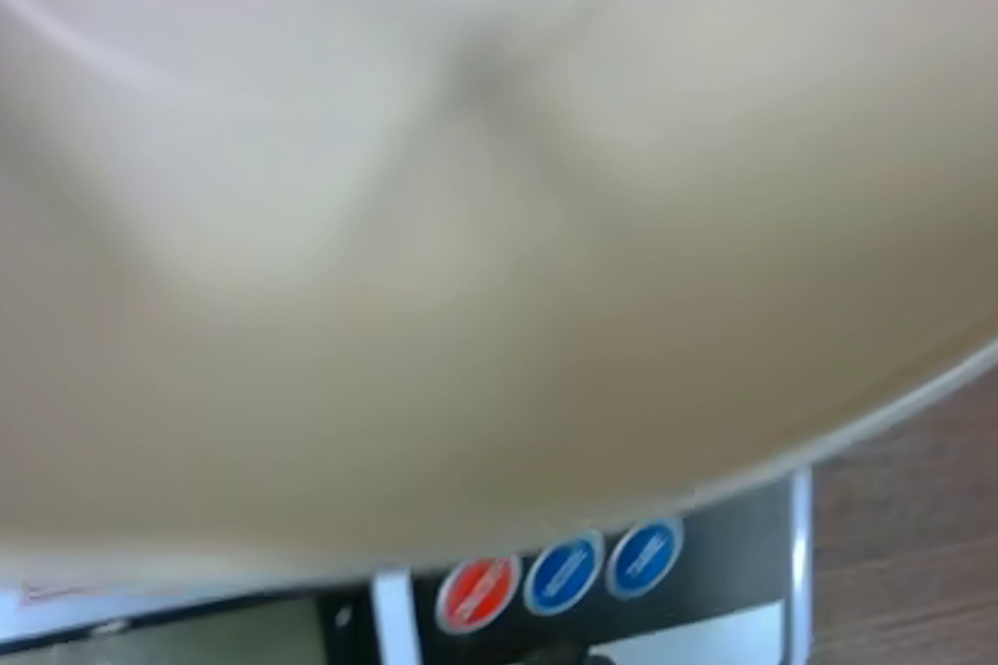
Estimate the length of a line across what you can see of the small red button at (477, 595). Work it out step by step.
Real size ≈ 1.2 cm
Edges: (439, 595), (512, 595)
Apparent size = 512 - 439 = 73 px
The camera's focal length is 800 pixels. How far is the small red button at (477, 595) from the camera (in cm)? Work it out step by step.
Depth = focal length × real size / apparent size = 800 × 1.2 / 73 = 13.2 cm
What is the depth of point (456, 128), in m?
0.101
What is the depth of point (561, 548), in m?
0.130
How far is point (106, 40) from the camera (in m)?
0.088
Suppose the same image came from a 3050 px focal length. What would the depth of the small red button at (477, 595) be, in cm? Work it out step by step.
Depth = focal length × real size / apparent size = 3050 × 1.2 / 73 = 50.1 cm
